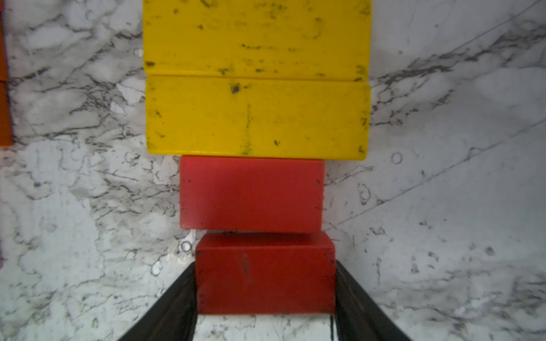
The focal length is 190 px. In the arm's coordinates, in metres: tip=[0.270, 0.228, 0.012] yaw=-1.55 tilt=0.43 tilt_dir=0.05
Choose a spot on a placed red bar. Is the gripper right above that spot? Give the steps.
Placed red bar: at (258, 272)
Where the gripper would land: (268, 275)
Gap right in the image ≈ -0.004 m
Gap up in the image ≈ 0.010 m
Image right, in the arm's axes = (cos(yaw), sin(yaw)) = (cos(-1.55), sin(-1.55)) = (0.021, -1.000)
Image up, in the arm's axes = (-sin(yaw), cos(yaw)) = (1.000, 0.021)
Move = gap right × image right + gap up × image up = -0.004 × (0.021, -1.000) + 0.010 × (1.000, 0.021) = (0.010, 0.004) m
New position = tip + move = (0.270, 0.228) + (0.010, 0.004) = (0.280, 0.232) m
Distance to move = √(0.010² + 0.004²) = 0.011 m
Lined up (within 0.02 m)? 0.011 < 0.02, so yes
